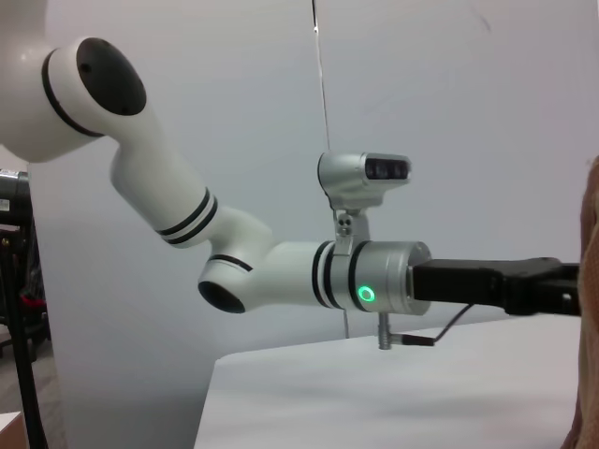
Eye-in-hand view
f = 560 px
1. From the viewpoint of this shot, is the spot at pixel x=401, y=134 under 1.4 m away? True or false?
true
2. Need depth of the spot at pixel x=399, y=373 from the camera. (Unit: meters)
0.666 m
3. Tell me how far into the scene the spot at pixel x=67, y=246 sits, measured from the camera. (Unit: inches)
31.0 in
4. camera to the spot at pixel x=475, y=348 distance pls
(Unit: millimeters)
720 mm
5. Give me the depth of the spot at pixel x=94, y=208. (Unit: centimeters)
78.5 cm
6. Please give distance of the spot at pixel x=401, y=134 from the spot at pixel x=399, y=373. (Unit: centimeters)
33.3 cm
